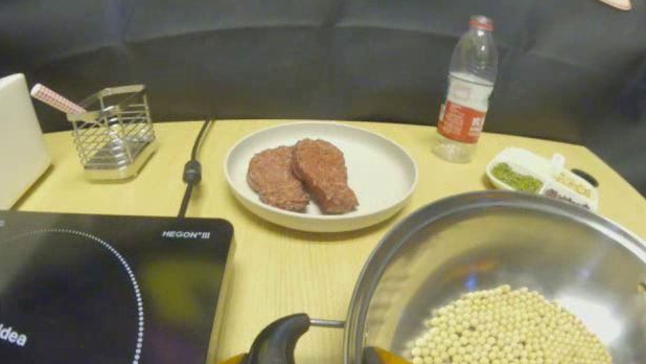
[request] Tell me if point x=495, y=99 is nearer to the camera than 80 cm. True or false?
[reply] True
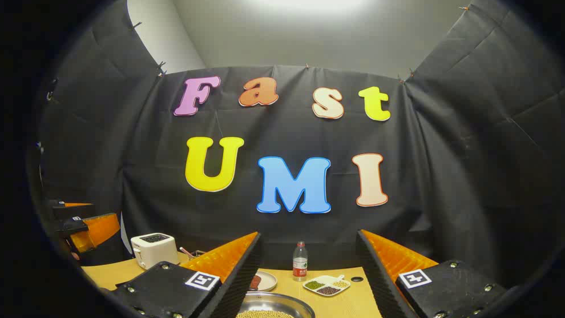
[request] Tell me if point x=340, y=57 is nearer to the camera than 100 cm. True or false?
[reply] False
